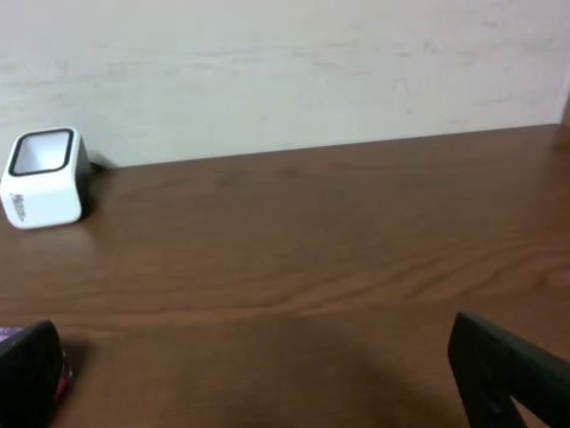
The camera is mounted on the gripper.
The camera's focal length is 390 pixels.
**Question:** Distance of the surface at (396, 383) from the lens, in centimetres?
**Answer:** about 27.1 centimetres

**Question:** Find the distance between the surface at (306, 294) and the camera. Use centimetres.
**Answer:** about 34.5 centimetres

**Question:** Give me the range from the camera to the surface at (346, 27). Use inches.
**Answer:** about 20.9 inches

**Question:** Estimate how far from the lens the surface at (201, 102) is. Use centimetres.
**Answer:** about 55.2 centimetres

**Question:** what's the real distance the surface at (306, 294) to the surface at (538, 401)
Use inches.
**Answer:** about 10.9 inches

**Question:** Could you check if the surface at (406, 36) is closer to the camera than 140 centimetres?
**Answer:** yes

